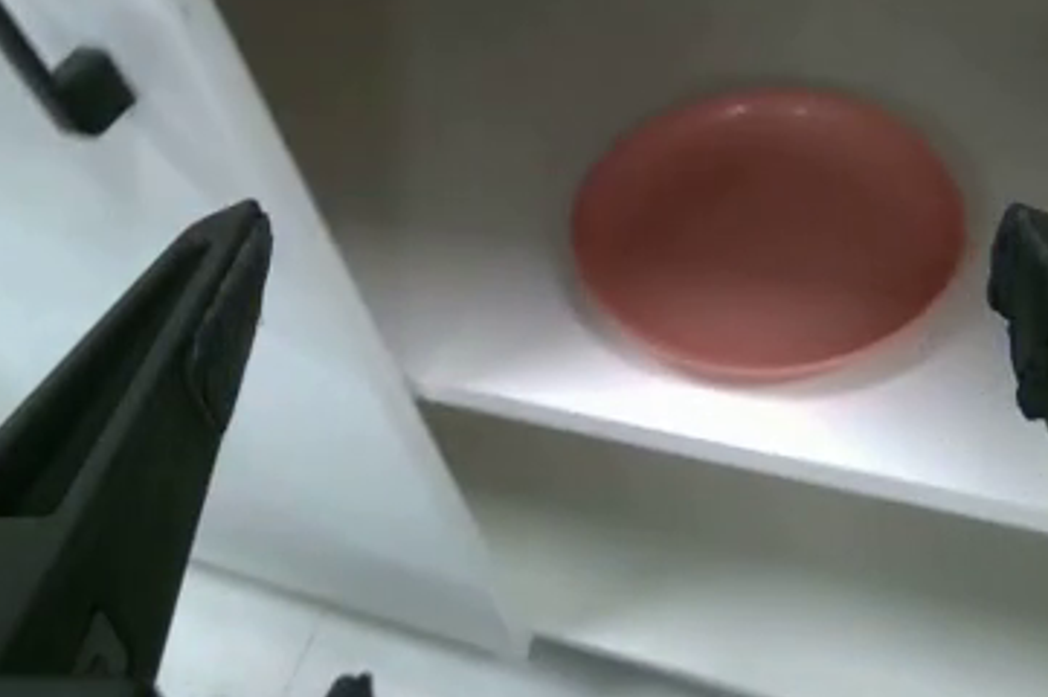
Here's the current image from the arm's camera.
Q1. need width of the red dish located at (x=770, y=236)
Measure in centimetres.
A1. around 16.7 cm

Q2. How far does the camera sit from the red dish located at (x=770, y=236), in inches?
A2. around 16.9 in

